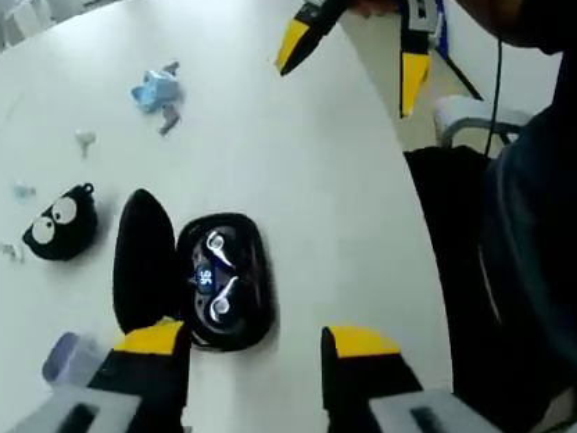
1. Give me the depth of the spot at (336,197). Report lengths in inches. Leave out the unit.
8.6
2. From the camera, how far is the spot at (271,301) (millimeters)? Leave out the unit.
179
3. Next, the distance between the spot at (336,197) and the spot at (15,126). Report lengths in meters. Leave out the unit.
0.467
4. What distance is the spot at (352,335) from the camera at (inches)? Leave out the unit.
4.0
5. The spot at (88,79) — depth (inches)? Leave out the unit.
12.9
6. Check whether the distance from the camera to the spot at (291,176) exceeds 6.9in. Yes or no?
yes
